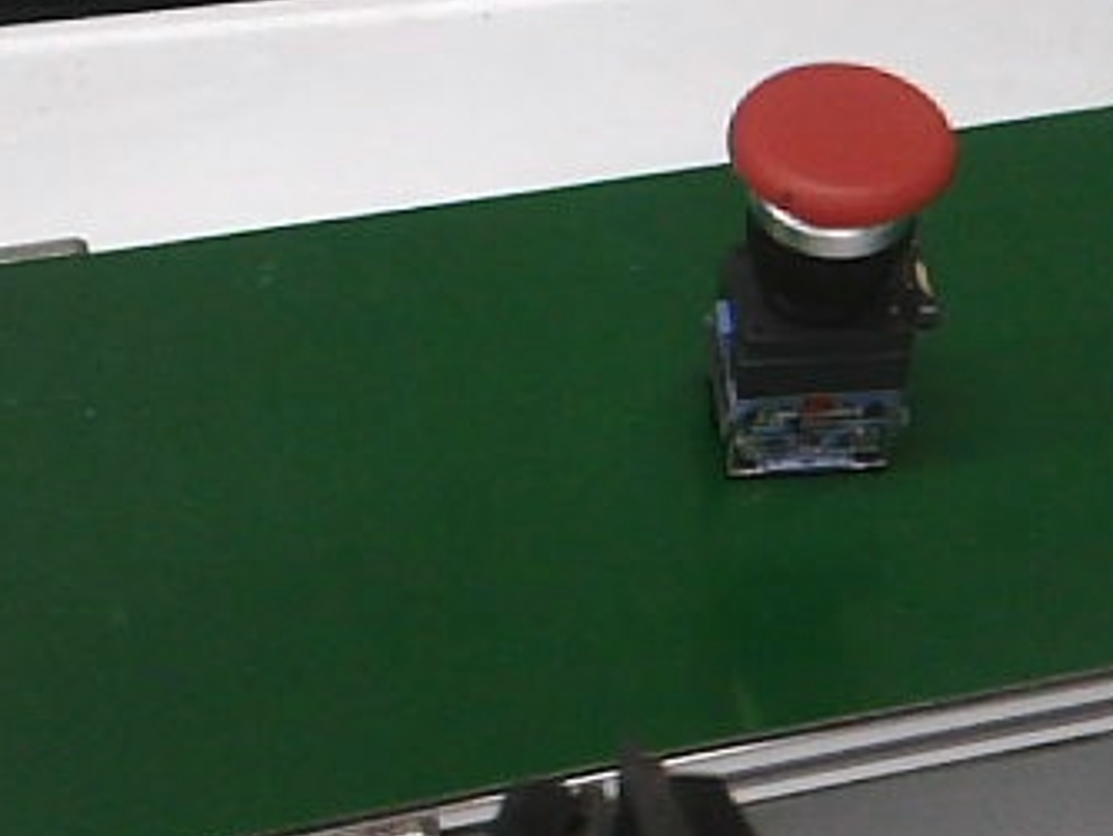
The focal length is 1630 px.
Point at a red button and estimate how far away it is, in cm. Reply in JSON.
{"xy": [844, 144], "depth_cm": 26.3}
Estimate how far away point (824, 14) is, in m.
0.53
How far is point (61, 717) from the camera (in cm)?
28.8
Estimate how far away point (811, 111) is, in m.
0.27
